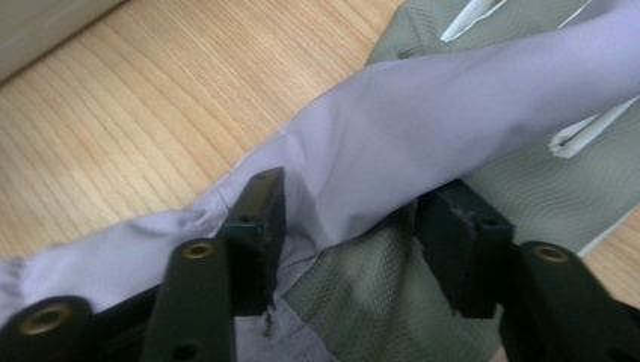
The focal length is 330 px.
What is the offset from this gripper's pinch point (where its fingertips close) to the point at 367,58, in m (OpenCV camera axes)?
(0.013, -0.065, 0.037)

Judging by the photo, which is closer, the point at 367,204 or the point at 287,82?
the point at 367,204

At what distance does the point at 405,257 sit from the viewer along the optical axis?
0.328ft

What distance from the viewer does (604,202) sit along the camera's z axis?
0.118m

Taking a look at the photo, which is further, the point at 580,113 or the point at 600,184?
the point at 600,184

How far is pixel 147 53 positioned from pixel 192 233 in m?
0.102

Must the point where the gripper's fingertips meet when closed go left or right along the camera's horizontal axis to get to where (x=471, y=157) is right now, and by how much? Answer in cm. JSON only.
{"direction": "right", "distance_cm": 2.6}

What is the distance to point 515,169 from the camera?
0.108 meters

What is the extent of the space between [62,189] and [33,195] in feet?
0.037

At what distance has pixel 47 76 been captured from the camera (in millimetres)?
150

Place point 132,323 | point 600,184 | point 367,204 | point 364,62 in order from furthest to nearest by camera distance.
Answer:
point 364,62 > point 600,184 > point 367,204 > point 132,323

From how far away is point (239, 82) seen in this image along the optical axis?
14.7cm

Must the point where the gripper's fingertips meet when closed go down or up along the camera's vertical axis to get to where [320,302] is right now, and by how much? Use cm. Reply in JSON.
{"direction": "down", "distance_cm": 2.7}

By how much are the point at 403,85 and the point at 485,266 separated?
4.6 cm

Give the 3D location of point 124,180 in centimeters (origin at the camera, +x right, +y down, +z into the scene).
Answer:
(-7.9, -0.1, 13.3)

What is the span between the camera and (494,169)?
108 millimetres

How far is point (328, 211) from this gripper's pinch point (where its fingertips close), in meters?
0.023

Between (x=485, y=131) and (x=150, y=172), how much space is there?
0.402ft

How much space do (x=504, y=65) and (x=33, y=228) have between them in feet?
0.554

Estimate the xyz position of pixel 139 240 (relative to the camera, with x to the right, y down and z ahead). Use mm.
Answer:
(-53, 18, 97)

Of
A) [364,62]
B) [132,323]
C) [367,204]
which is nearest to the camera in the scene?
[132,323]

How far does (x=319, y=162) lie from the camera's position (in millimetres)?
95

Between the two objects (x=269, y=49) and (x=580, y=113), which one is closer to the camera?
(x=580, y=113)

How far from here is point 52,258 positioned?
0.316 feet

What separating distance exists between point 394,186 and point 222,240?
0.138 ft

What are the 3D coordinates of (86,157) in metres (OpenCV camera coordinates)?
(-0.097, -0.010, 0.136)

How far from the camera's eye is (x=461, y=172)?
7.9 centimetres
